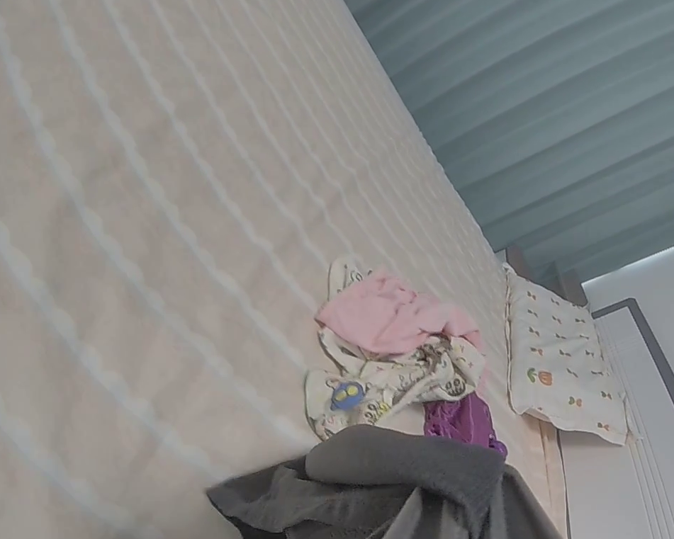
[request] Checking: how far is pixel (521,410) from my camera right now (metres)?
[reply] approx. 0.809 metres
[request] Could you figure out which of pixel (666,251) and pixel (370,173) is farther away?
[reply] pixel (666,251)
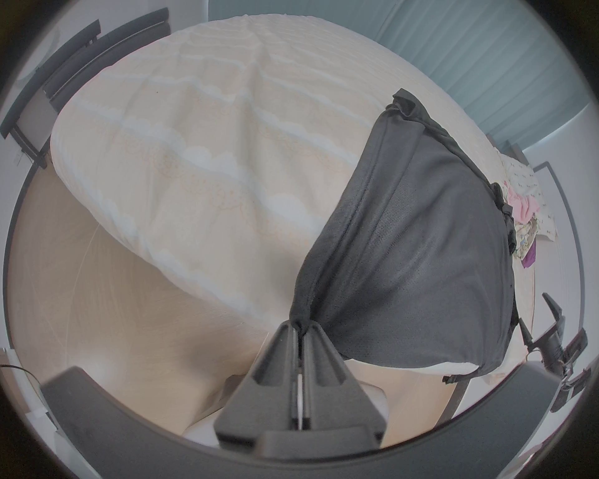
[request] Checking: how far is pixel (347,99) from my camera right now (metres)?
[reply] approx. 0.163 metres
[request] Could you figure out which of pixel (339,232) and pixel (300,129) is farther away?
[reply] pixel (300,129)
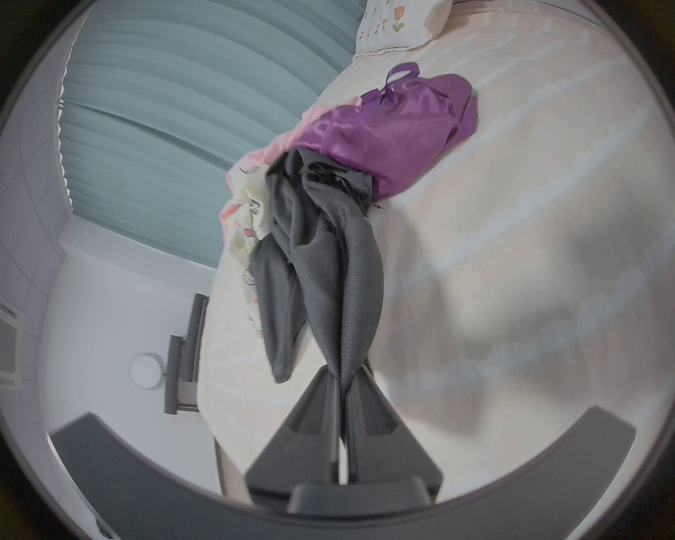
[request] Checking: how far is pixel (203,180) from my camera right now (metres)?
[reply] approx. 1.336 metres
[request] Could you figure out which of pixel (183,199) and pixel (425,408) is farther away?
[reply] pixel (183,199)
